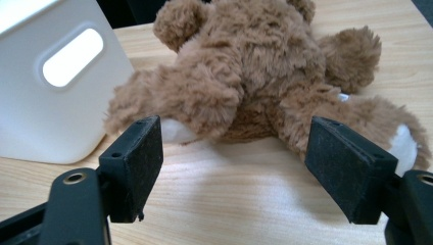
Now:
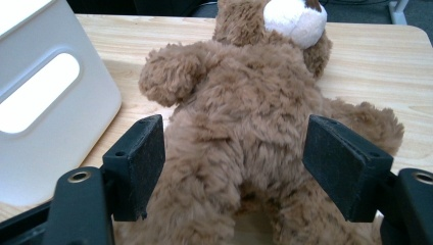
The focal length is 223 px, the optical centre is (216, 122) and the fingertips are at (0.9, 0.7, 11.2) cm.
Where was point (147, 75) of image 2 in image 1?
[159, 18]
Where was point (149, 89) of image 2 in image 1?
[162, 29]
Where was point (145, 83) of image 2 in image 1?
[158, 26]
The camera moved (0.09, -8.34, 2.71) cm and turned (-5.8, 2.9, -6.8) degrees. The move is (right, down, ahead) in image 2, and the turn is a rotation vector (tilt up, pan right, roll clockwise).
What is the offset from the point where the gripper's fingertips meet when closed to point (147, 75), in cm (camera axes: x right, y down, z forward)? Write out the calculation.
Same point in image 1: (159, 18)
Lens distortion: small
With the camera's turn undone = (159, 18) rotated by (5.8, -2.9, 6.8) degrees = (158, -20)
Shift in y = -20 - 75 = -95 px
Pixels from centre = -20 - 122 = -142 px
Depth = (focal length * move down - pixels from centre * move ahead) / shift = (223 * (-8.34) - (-142) * 2.71) / (-95) = (-1859.82 - (-384.82)) / (-95) = -1475 / (-95) = 15.5 cm
Right of the camera = (x - centre x) * depth / focal length = (147 - 216) * 15.5 / 223 = -4.8 cm
Down from the camera = (y - centre y) * depth / focal length = (75 - 122) * 15.5 / 223 = -3.3 cm
From the fingertips = (right, down, depth) - fingertips = (-4.8, -3.3, 15.5) - (0.9, 0.7, 11.2) = (-5.7, -4.0, 4.3) cm
Between the fingers? no
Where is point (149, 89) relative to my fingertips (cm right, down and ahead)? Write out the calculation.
Same point in image 1: (162, 29)
Lens distortion: small
With the camera's turn undone = (162, 29) rotated by (5.8, -2.9, 6.8) degrees = (160, -7)
Shift in y = -7 - 89 = -96 px
Pixels from centre = -7 - 122 = -129 px
Depth = (focal length * move down - pixels from centre * move ahead) / shift = (223 * (-8.34) - (-129) * 2.71) / (-96) = (-1859.82 - (-349.59)) / (-96) = -1510.23 / (-96) = 15.7 cm
Right of the camera = (x - centre x) * depth / focal length = (149 - 216) * 15.7 / 223 = -4.7 cm
Down from the camera = (y - centre y) * depth / focal length = (89 - 122) * 15.7 / 223 = -2.3 cm
From the fingertips = (right, down, depth) - fingertips = (-4.7, -2.3, 15.7) - (0.9, 0.7, 11.2) = (-5.6, -3.0, 4.5) cm
Between the fingers? no
